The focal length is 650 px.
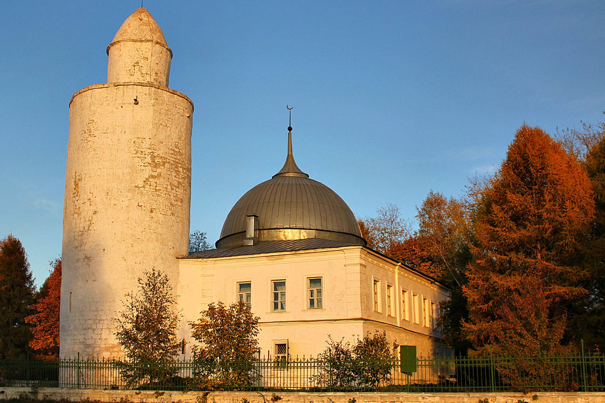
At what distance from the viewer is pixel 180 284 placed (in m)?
29.4

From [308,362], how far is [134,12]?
20.3 m

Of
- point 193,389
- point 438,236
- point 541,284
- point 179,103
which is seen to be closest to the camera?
point 193,389

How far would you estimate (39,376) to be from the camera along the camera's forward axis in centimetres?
2365

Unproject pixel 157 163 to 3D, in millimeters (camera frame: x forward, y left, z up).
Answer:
(28835, 6504, 1695)

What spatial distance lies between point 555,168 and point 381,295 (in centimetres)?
907

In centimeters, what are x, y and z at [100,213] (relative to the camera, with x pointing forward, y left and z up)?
(2772, 870, -51)

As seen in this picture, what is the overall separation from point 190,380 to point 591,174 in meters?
19.1

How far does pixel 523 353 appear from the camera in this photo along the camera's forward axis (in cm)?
1830

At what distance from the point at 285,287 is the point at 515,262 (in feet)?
31.4

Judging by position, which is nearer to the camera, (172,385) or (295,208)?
(172,385)

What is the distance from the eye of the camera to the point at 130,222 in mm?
27783

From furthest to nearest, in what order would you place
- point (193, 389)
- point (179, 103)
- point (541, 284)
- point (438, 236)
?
point (438, 236), point (179, 103), point (541, 284), point (193, 389)

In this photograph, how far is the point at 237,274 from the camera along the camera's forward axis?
28.8 metres

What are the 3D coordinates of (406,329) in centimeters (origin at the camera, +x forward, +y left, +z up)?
(3171, -511, -625)

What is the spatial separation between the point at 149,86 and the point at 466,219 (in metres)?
22.7

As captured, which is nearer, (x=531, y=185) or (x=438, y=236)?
(x=531, y=185)

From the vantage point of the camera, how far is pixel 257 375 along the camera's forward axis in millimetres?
21065

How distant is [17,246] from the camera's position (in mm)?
47660

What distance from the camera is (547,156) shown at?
86.5ft

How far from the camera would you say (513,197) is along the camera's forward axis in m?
26.1

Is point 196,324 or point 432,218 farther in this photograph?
point 432,218

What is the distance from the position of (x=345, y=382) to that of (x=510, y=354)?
504 centimetres
